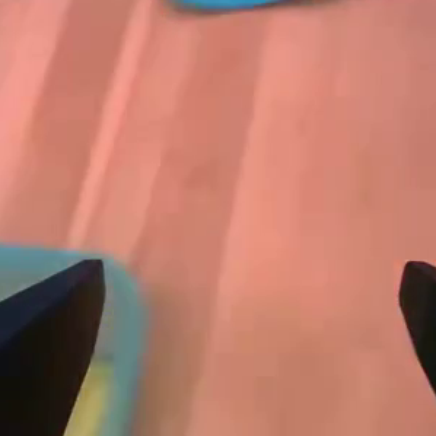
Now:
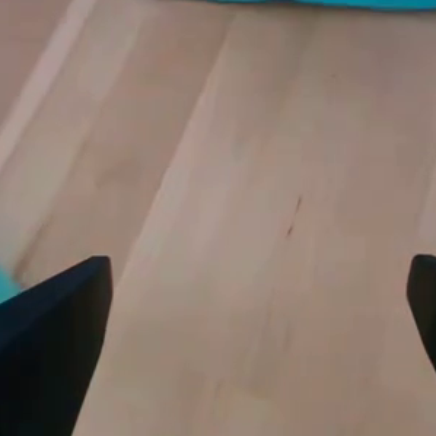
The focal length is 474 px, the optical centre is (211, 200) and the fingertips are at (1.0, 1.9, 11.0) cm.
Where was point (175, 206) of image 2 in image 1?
[255, 202]
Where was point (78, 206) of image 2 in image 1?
[170, 215]
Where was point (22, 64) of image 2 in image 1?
[97, 98]
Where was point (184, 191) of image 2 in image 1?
[260, 187]
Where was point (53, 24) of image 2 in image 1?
[114, 59]
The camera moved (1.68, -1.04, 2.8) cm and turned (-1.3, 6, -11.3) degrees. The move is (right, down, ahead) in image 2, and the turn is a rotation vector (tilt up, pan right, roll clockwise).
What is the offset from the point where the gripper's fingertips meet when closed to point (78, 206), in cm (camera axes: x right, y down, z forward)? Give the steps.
In image 1: (170, 215)
Lens distortion: small
Without the rotation = (170, 215) rotated by (1.3, -6, 11.3) degrees = (119, 191)
Disparity in x = 119 - 78 = 41 px
Pixels from centre = 119 - 211 = -92 px
Depth = (focal length × move right - pixels from centre × move ahead) / disparity = (474 × 1.68 - (-92) × 2.8) / 41 = (796.32 - (-257.6)) / 41 = 1053.92 / 41 = 25.7 cm
Right of the camera = (x - centre x) × depth / focal length = (78 - 211) × 25.7 / 474 = -7.2 cm
Down from the camera = (y - centre y) × depth / focal length = (206 - 200) × 25.7 / 474 = 0.3 cm
Offset = (right, down, depth) - fingertips = (-7.2, 0.3, 25.7) - (1.0, 1.9, 11.0) = (-8.2, -1.6, 14.7) cm
Between the fingers? no
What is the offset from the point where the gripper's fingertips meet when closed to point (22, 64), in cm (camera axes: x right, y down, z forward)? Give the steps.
In image 1: (97, 98)
Lens distortion: small
Without the rotation = (97, 98) rotated by (1.3, -6, 11.3) degrees = (67, 57)
Disparity in x = 67 - 22 = 45 px
Pixels from centre = 67 - 211 = -144 px
Depth = (focal length × move right - pixels from centre × move ahead) / disparity = (474 × 1.68 - (-144) × 2.8) / 45 = (796.32 - (-403.2)) / 45 = 1199.52 / 45 = 26.7 cm
Right of the camera = (x - centre x) × depth / focal length = (22 - 211) × 26.7 / 474 = -10.6 cm
Down from the camera = (y - centre y) × depth / focal length = (64 - 200) × 26.7 / 474 = -7.7 cm
Offset = (right, down, depth) - fingertips = (-10.6, -7.7, 26.7) - (1.0, 1.9, 11.0) = (-11.6, -9.6, 15.7) cm
Between the fingers? no
